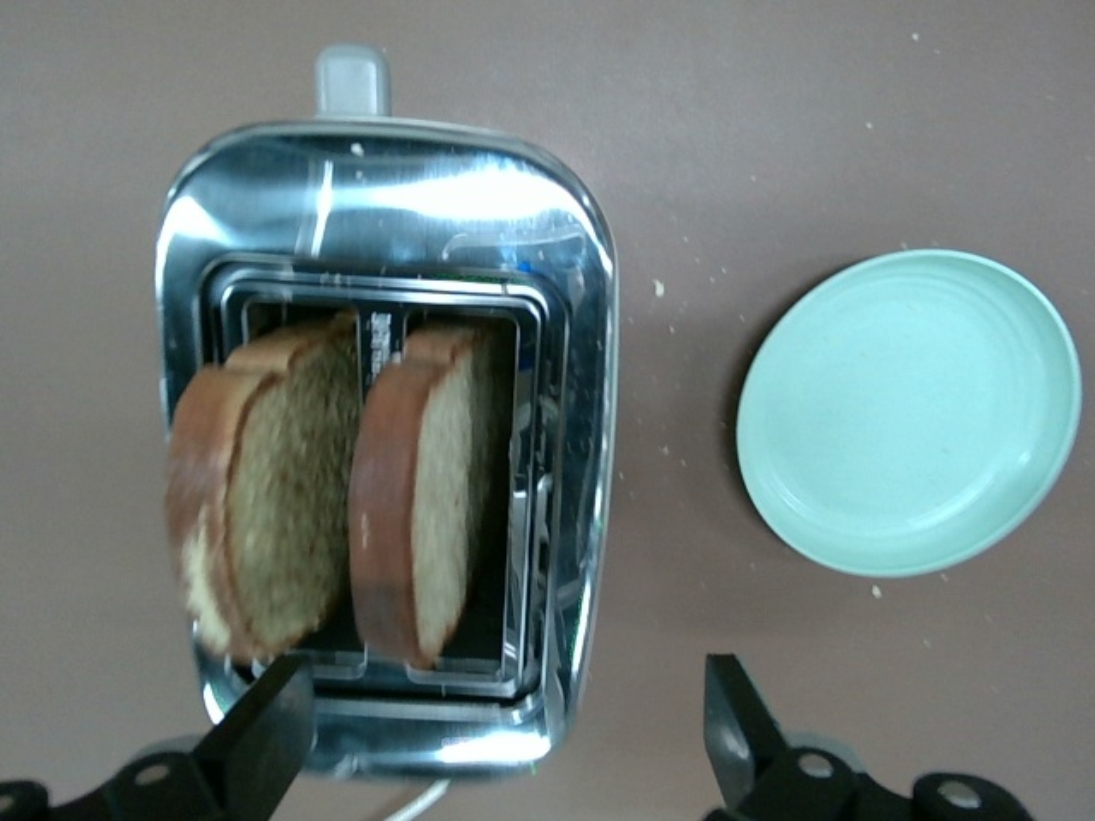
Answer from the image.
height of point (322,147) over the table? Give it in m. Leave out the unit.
0.179
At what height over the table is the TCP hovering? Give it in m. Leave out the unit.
0.253
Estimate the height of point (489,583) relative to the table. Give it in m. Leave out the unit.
0.170
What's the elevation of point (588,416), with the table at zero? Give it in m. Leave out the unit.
0.179
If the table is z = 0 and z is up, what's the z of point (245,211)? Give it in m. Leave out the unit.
0.182
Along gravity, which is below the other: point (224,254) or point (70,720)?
point (70,720)
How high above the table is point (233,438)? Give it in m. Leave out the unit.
0.220
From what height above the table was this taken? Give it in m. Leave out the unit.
0.394
